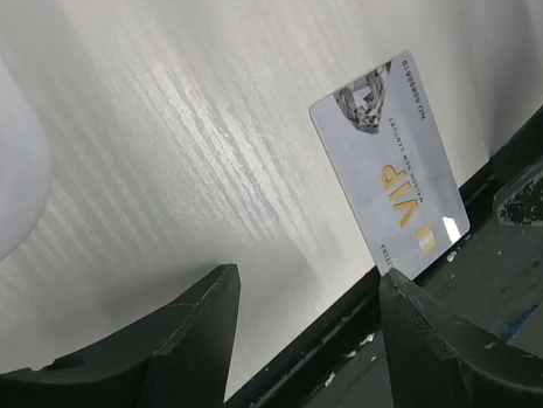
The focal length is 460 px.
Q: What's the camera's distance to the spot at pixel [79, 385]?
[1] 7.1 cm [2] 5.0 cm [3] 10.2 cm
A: [2]
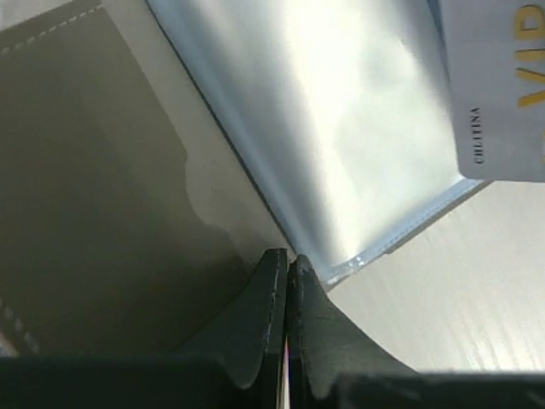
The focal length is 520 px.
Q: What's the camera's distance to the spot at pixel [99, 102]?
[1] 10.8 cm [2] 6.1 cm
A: [1]
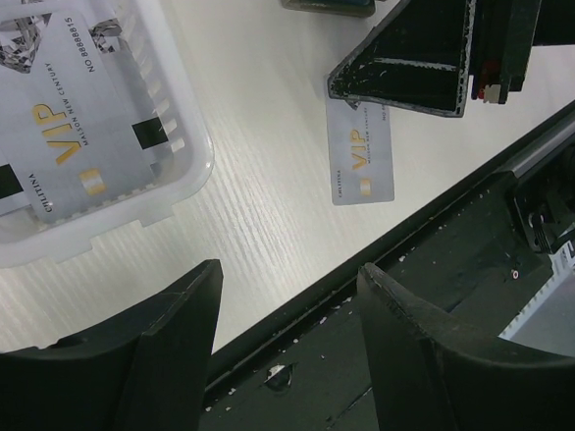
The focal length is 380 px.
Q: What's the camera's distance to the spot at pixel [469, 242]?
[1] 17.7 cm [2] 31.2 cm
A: [2]
